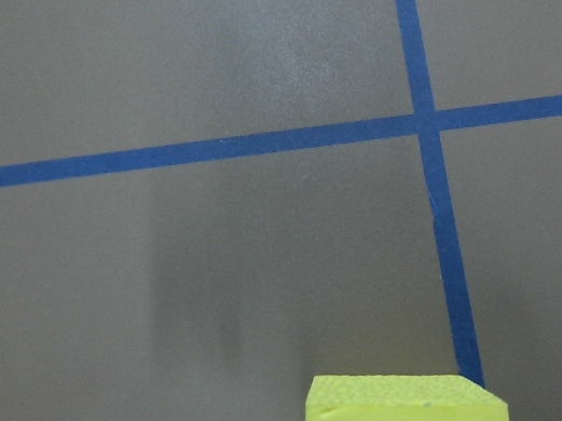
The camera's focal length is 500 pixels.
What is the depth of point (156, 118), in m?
0.236
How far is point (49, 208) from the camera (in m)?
0.227
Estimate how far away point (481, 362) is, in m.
0.209
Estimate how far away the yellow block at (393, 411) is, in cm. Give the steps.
Actual size ≈ 6.0 cm
Edge pixels: (306, 411), (507, 411)
Size in the image = 507 - 306 = 201 px
Distance from the camera = focal length × actual size / size in the image = 500 × 6.0 / 201 = 14.9 cm
